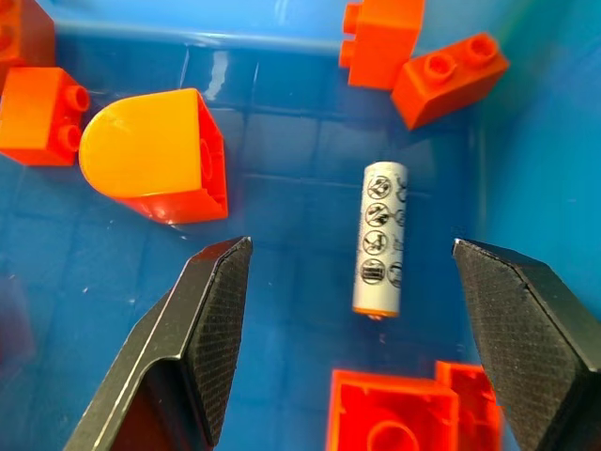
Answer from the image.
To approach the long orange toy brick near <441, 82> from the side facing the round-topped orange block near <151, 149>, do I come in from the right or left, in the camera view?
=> left
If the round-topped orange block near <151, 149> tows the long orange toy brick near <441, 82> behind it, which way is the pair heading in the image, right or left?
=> left
